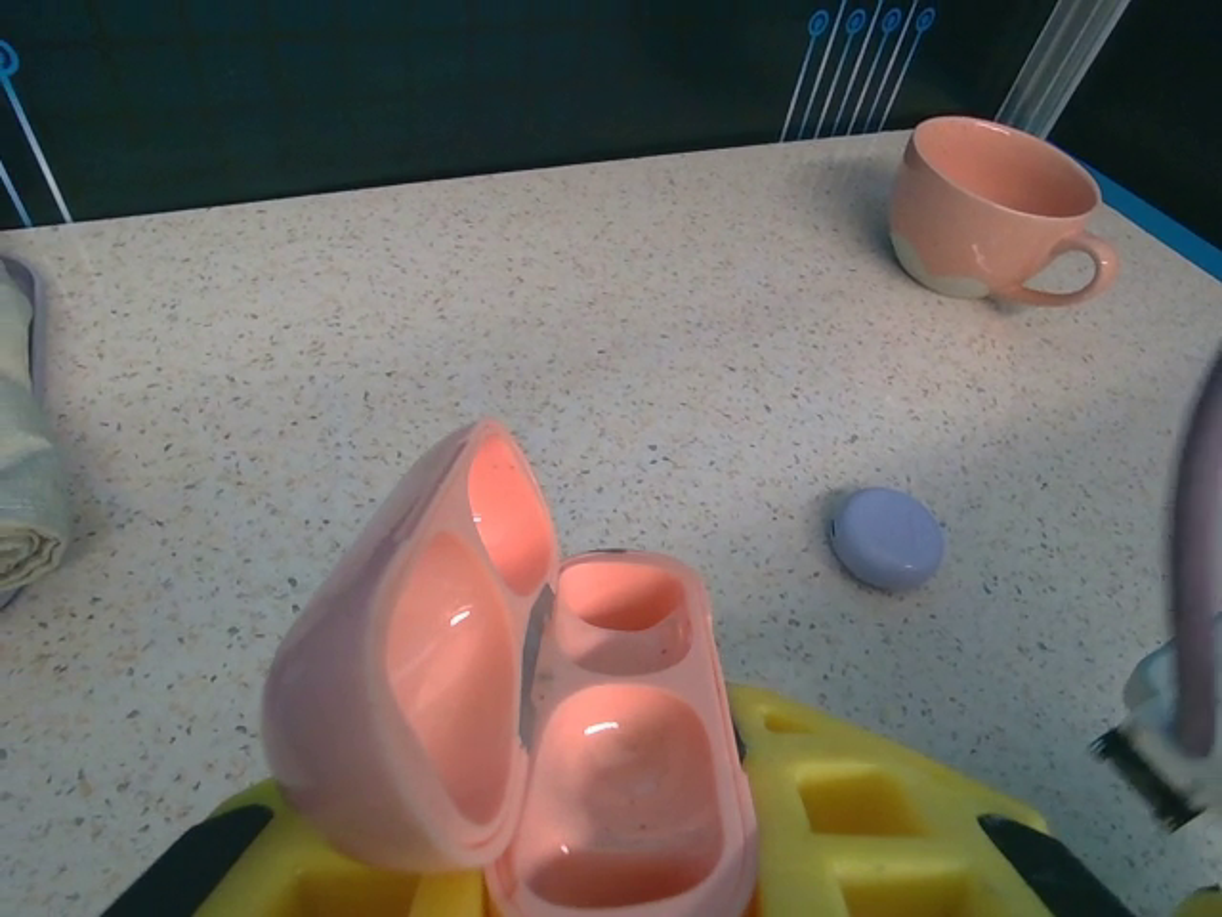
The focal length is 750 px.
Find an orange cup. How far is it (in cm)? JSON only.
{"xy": [986, 220], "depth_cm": 42.1}
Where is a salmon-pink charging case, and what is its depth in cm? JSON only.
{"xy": [503, 707], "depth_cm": 7.0}
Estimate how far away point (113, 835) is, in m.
0.225
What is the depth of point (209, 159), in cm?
41.9
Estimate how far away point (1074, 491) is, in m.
0.385
